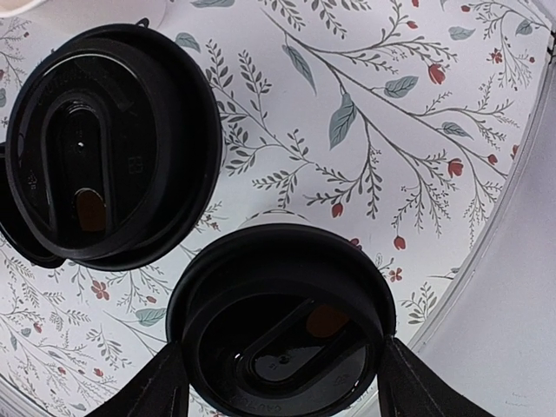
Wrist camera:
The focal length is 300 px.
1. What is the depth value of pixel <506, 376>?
16.1 centimetres.
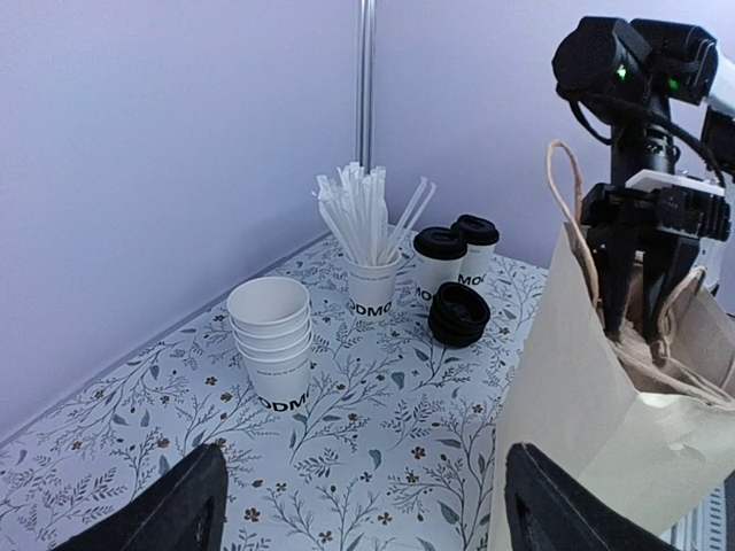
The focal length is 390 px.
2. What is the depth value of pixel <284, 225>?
81.0 centimetres.
